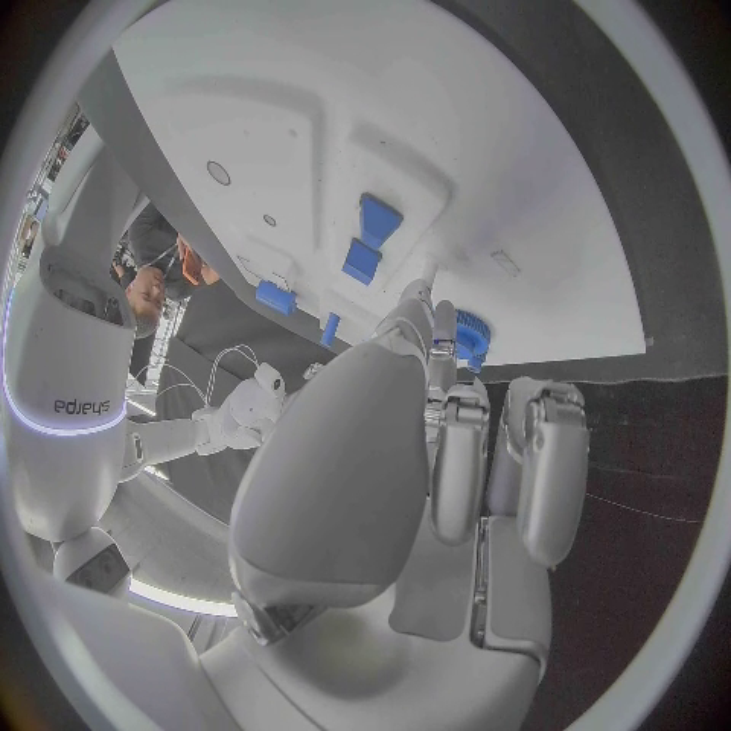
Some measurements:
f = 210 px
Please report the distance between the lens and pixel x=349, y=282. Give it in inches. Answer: The camera is 8.1 inches from pixel x=349, y=282.
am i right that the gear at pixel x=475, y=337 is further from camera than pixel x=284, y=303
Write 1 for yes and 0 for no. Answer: 0
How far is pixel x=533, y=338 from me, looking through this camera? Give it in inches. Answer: Depth: 5.7 inches.
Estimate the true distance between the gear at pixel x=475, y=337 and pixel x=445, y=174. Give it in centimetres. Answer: That's roughly 12.0 centimetres.
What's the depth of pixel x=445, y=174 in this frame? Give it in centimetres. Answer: About 7.4 centimetres.
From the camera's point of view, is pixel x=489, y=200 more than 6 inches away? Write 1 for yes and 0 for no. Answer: 0
